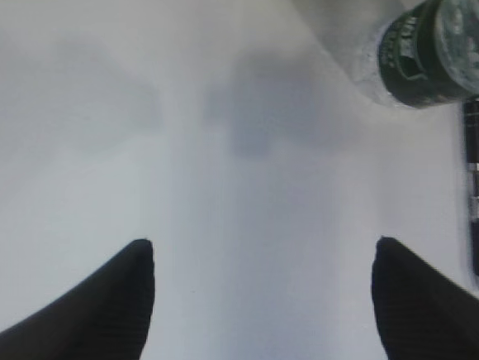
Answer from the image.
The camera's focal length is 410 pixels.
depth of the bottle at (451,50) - 18 cm
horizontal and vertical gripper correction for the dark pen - right by 15 cm, up by 0 cm
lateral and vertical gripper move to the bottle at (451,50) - right by 8 cm, up by 5 cm
